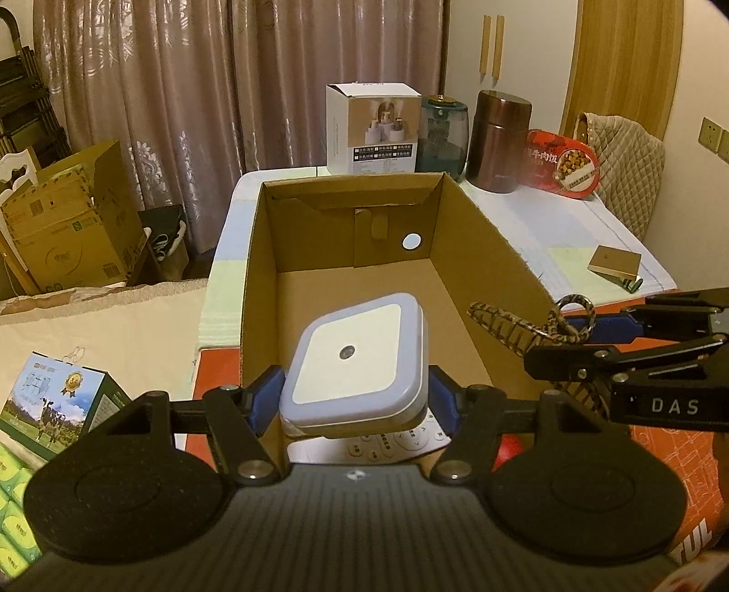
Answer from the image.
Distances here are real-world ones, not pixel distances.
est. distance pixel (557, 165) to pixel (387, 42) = 94.7cm
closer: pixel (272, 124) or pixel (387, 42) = pixel (387, 42)
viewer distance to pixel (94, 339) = 66.0cm
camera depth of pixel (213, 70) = 111.9cm
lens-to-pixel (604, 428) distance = 6.4cm
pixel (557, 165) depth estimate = 60.7cm
